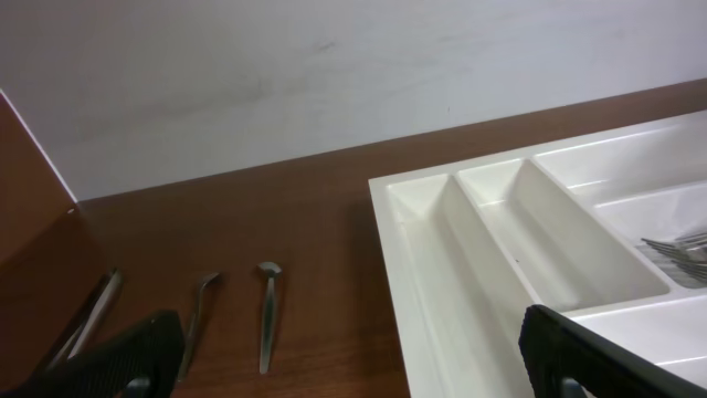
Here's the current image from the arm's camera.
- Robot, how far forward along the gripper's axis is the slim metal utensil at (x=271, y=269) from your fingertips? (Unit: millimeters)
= 246
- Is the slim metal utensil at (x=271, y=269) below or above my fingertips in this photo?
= above
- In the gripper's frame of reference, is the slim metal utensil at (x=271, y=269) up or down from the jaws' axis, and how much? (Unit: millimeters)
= 166 down
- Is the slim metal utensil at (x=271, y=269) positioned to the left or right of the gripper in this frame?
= left
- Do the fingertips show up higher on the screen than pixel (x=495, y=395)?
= yes
